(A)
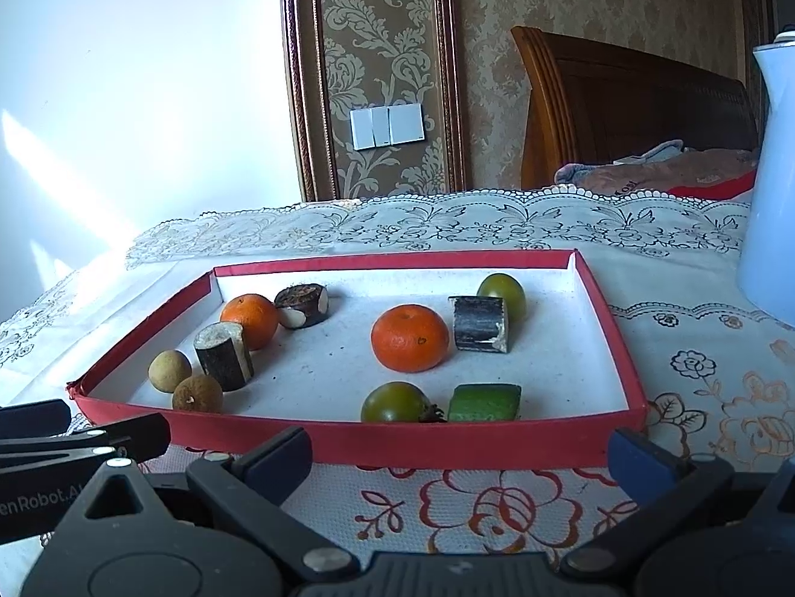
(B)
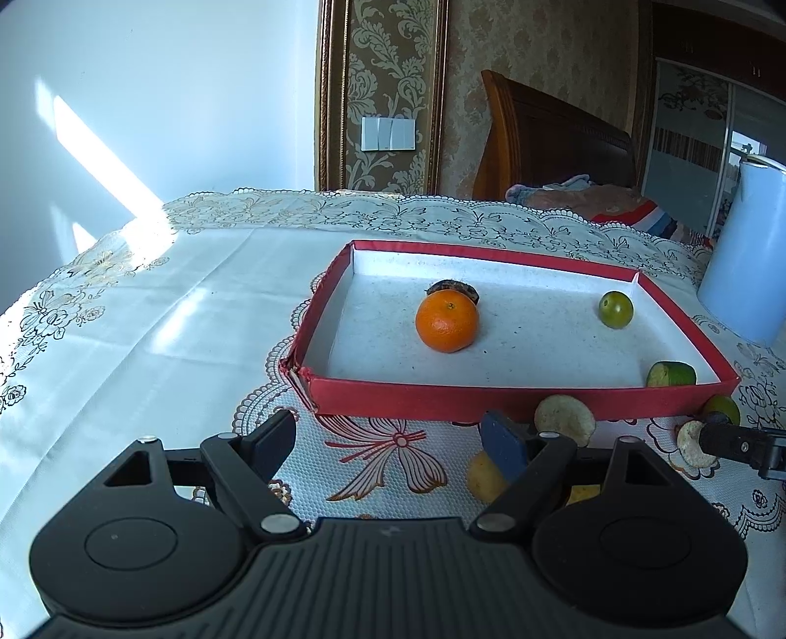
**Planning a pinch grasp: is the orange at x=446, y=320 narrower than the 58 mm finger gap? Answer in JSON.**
{"answer": true}

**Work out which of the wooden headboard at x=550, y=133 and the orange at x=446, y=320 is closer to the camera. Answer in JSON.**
{"answer": "orange"}

